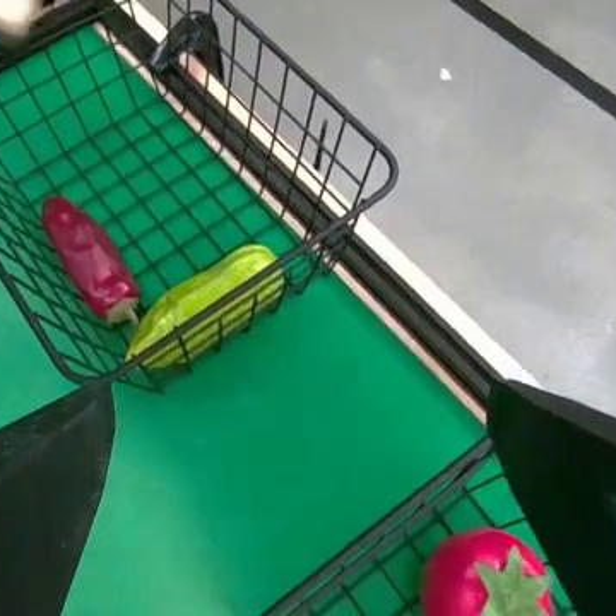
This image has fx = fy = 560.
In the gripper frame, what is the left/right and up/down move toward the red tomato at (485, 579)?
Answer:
Right by 10.9cm / down by 17.9cm
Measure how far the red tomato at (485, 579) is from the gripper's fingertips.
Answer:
Approximately 24.5cm
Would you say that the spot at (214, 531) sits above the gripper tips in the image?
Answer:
No
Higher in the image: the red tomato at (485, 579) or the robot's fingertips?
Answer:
The robot's fingertips
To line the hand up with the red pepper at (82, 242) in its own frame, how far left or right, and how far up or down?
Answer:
Left by 14.3cm / down by 4.4cm
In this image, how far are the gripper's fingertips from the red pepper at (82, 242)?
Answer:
Approximately 34.7cm
